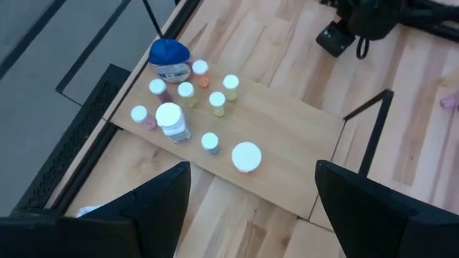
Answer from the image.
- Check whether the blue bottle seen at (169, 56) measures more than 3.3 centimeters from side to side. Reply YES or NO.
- YES
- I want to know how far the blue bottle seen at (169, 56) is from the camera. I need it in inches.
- ~15 inches
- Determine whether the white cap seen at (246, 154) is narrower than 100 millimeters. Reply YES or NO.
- YES
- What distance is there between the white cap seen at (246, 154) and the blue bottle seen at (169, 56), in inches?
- ~8 inches
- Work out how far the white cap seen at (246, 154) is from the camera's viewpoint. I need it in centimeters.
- ~35 centimeters
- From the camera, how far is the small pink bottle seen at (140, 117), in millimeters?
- ~377 millimeters
